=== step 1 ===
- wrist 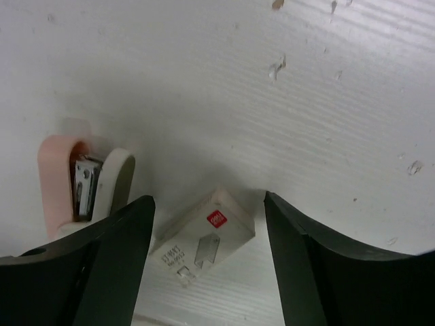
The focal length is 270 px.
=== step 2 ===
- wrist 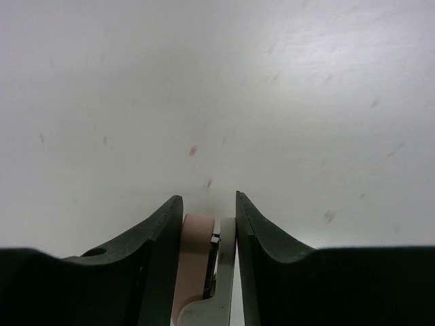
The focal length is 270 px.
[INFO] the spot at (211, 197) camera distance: 0.20 m
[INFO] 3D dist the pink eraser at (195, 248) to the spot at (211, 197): 0.07 m
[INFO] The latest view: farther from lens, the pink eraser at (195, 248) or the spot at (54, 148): the spot at (54, 148)
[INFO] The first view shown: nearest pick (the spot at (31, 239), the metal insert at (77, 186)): the metal insert at (77, 186)
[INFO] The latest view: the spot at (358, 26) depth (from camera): 0.18 m
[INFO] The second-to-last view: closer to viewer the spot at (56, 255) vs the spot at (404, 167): the spot at (56, 255)
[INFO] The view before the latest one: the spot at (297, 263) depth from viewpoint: 0.09 m
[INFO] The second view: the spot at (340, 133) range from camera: 0.18 m
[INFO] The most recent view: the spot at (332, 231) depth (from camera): 0.19 m
